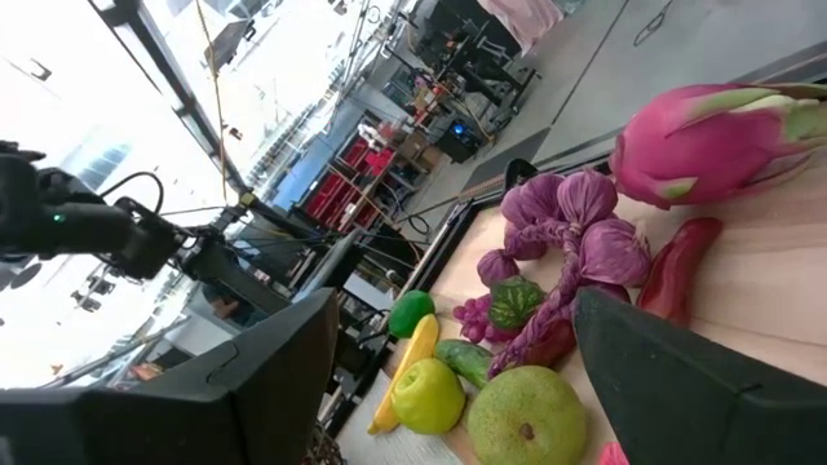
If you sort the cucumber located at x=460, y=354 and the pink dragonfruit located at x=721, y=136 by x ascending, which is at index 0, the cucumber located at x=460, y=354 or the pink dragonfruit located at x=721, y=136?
the cucumber
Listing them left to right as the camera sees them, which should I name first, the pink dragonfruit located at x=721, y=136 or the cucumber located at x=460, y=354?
the cucumber
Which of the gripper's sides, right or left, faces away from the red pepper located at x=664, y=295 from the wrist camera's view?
left
